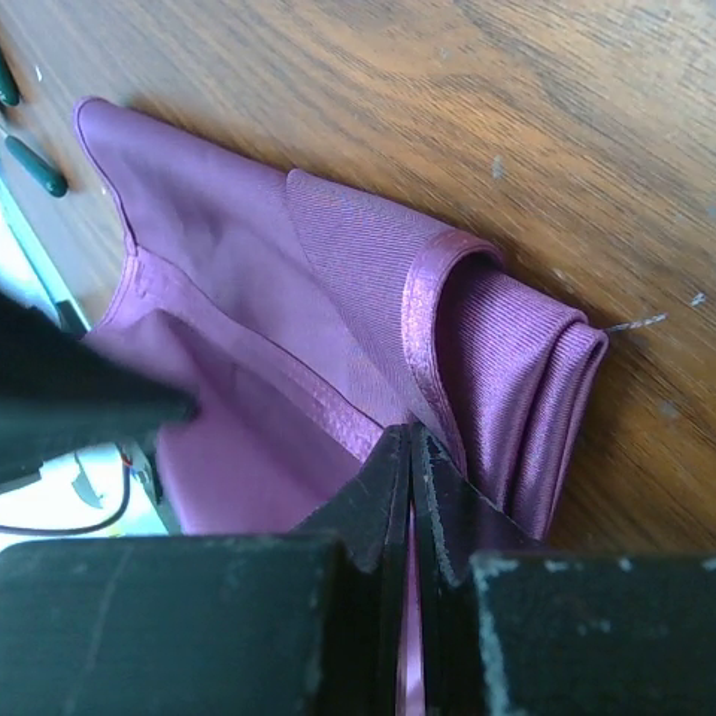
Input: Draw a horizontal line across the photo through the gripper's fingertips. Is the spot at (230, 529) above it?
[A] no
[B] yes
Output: A
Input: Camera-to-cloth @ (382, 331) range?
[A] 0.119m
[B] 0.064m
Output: A
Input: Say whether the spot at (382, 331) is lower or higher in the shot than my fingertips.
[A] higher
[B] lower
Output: A
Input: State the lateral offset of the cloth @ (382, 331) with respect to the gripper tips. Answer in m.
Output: left 0.006m
